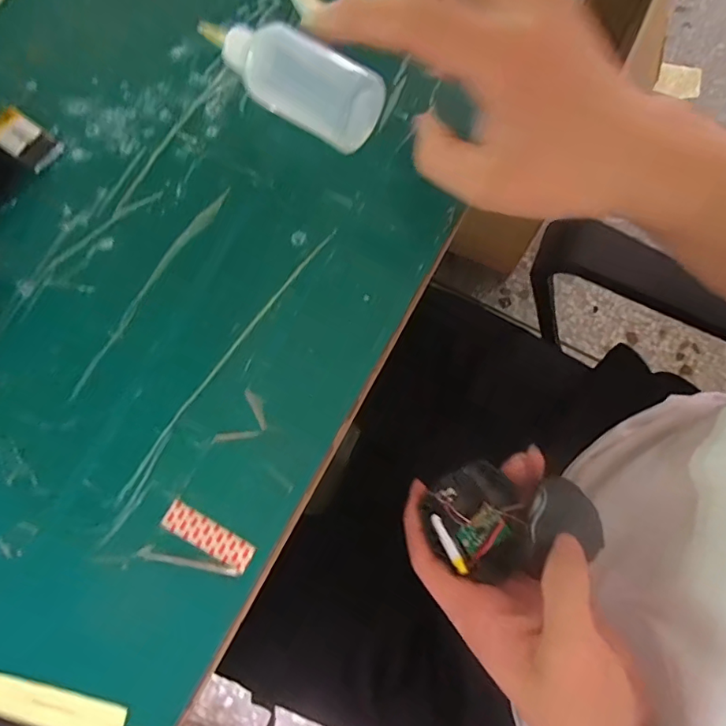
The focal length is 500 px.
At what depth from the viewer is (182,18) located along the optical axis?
307 mm

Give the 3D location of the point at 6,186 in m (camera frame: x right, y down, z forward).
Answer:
(-0.183, -0.090, 0.266)

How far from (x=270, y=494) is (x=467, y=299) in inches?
13.79

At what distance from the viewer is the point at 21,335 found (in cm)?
25.4

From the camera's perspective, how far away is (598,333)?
1.020 m

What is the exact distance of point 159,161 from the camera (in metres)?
0.280

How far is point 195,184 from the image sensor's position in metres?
0.277

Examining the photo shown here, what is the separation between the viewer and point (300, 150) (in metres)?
0.283

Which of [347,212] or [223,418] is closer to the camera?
[223,418]

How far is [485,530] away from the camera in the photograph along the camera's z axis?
10.42 inches

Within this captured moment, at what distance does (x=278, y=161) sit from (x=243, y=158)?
1.9 centimetres

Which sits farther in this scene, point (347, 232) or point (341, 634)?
point (341, 634)

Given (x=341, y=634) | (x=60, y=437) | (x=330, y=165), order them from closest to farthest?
1. (x=60, y=437)
2. (x=330, y=165)
3. (x=341, y=634)

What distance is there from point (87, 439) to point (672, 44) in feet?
5.153

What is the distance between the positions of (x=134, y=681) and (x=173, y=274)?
0.707 feet

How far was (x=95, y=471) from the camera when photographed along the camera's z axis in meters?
0.235

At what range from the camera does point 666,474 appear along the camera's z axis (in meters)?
0.287

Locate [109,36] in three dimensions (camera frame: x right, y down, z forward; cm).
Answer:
(-14.7, -19.0, 30.5)

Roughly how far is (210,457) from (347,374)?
0.077 meters

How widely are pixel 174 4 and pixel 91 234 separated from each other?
15.4cm

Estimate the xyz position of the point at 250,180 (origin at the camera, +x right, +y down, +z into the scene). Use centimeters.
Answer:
(-6.1, -9.8, 27.8)

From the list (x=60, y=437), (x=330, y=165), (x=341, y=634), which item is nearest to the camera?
(x=60, y=437)
